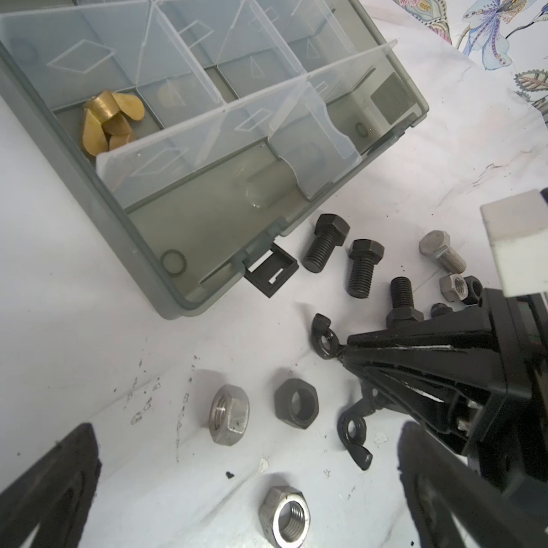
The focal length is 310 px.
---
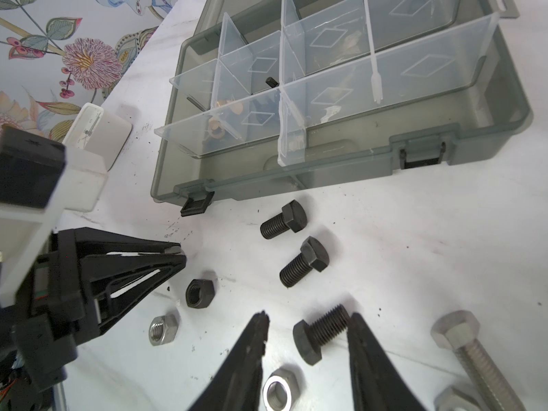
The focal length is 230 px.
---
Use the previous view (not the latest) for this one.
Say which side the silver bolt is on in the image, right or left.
right
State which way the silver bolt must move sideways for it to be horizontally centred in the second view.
left
